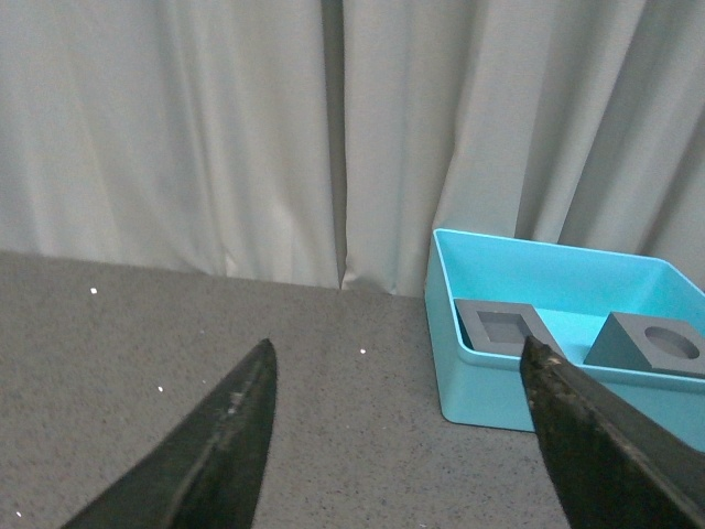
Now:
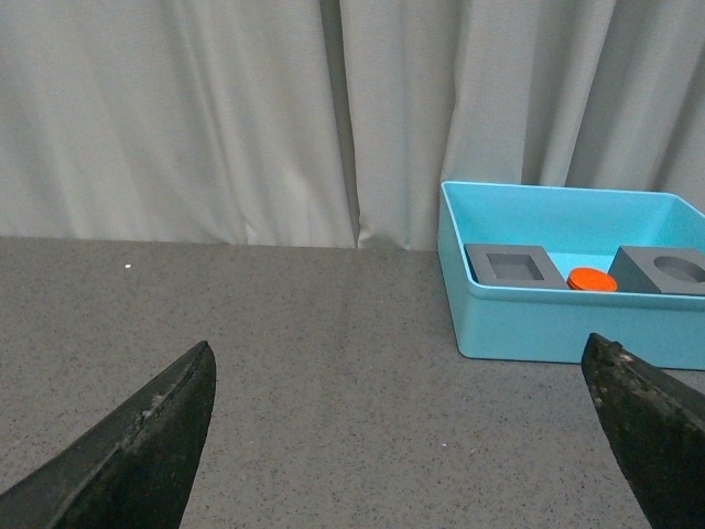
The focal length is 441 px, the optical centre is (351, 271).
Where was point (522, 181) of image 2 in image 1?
[516, 233]
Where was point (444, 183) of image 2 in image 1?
[436, 230]
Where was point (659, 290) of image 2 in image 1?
[650, 365]
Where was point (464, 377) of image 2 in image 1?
[446, 444]
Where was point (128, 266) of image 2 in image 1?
[94, 291]
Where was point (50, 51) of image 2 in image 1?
[31, 58]
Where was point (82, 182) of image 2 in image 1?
[53, 196]
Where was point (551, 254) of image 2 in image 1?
[541, 312]
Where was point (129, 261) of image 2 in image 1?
[96, 286]
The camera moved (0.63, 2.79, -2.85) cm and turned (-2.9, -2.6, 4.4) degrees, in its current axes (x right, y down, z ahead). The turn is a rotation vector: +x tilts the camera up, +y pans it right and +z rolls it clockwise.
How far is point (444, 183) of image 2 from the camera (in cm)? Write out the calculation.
In image 1: (436, 230)
Lens distortion: small
With the camera's turn undone = (436, 230) rotated by (2.9, 2.6, -4.4) degrees = (453, 200)
Shift in y = 200 - 183 = 17 px
Pixels from centre = 200 - 271 = -71 px
Depth = (focal length * move down - pixels from centre * move ahead) / shift = (441 * 2.79 - (-71) * (-2.85)) / 17 = (1230.39 - 202.35) / 17 = 1028.04 / 17 = 60.5 cm
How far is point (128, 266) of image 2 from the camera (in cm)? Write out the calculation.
In image 1: (94, 291)
Lens distortion: small
With the camera's turn undone = (94, 291) rotated by (2.9, 2.6, -4.4) degrees = (122, 287)
Shift in y = 287 - 266 = 21 px
Pixels from centre = 287 - 271 = 16 px
Depth = (focal length * move down - pixels from centre * move ahead) / shift = (441 * 2.79 - 16 * (-2.85)) / 21 = (1230.39 - (-45.6)) / 21 = 1275.99 / 21 = 60.8 cm
